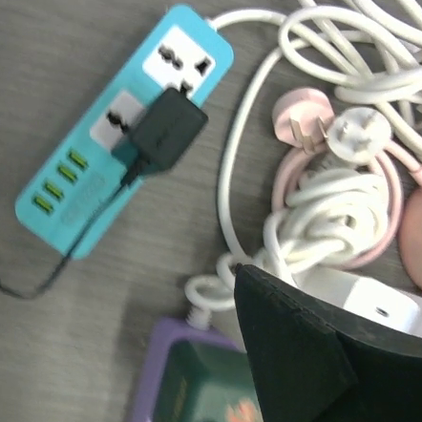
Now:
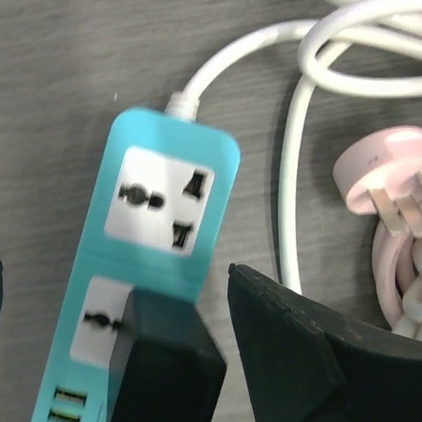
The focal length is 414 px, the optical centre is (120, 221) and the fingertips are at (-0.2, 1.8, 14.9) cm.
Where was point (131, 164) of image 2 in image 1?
[172, 35]
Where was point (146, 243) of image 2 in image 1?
[163, 85]
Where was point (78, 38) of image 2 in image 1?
out of view
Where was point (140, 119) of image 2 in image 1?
[187, 13]
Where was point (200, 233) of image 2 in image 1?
[194, 95]
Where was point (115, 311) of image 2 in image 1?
[127, 117]
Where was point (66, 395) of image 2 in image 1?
[72, 160]
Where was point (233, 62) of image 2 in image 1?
[242, 19]
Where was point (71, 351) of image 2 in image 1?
[90, 131]
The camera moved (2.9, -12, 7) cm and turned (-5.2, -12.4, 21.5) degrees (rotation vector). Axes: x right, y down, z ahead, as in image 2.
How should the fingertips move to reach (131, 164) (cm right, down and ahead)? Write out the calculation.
Same point in image 1: (172, 35)
Lens distortion: small
With the camera's turn undone = (172, 35) rotated by (5.2, 12.4, -21.5) degrees = (182, -43)
Parallax in y = -43 - 164 = -207 px
Pixels from centre = -43 - 221 = -264 px
Depth = (focal length * move down - pixels from centre * move ahead) / parallax = (414 * (-12) - (-264) * 7) / (-207) = (-4968 - (-1848)) / (-207) = -3120 / (-207) = 15.1 cm
Right of the camera = (x - centre x) * depth / focal length = (131 - 120) * 15.1 / 414 = 0.4 cm
Down from the camera = (y - centre y) * depth / focal length = (164 - 221) * 15.1 / 414 = -2.1 cm
From the fingertips = (right, down, depth) - fingertips = (0.4, -2.1, 15.1) - (-0.2, 1.8, 14.9) = (0.6, -3.9, 0.2) cm
Would closing now pinch that exact spot? no
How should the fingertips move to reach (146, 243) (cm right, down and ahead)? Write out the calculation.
Same point in image 1: (163, 85)
Lens distortion: small
With the camera's turn undone = (163, 85) rotated by (5.2, 12.4, -21.5) degrees = (193, 13)
Parallax in y = 13 - 243 = -230 px
Pixels from centre = 13 - 221 = -208 px
Depth = (focal length * move down - pixels from centre * move ahead) / parallax = (414 * (-12) - (-208) * 7) / (-230) = (-4968 - (-1456)) / (-230) = -3512 / (-230) = 15.3 cm
Right of the camera = (x - centre x) * depth / focal length = (146 - 120) * 15.3 / 414 = 1.0 cm
Down from the camera = (y - centre y) * depth / focal length = (243 - 221) * 15.3 / 414 = 0.8 cm
From the fingertips = (right, down, depth) - fingertips = (1.0, 0.8, 15.3) - (-0.2, 1.8, 14.9) = (1.2, -1.0, 0.4) cm
Would closing now pinch that exact spot? maybe
